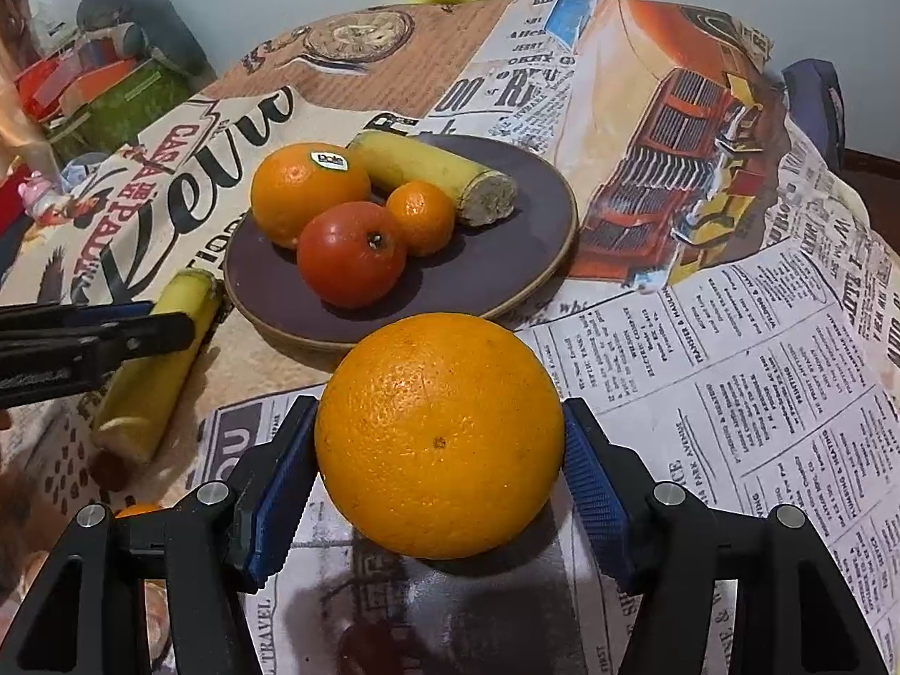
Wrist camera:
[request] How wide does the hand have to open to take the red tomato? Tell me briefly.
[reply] That'd be about 0.048 m.
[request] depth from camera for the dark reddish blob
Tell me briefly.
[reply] Its depth is about 0.106 m.
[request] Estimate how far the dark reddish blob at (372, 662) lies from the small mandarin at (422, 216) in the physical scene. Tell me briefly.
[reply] I'd say 0.185 m.
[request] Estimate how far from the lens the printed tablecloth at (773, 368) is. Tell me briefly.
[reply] It's 0.145 m away.
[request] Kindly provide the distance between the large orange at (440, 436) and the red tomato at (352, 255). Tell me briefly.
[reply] I get 0.105 m.
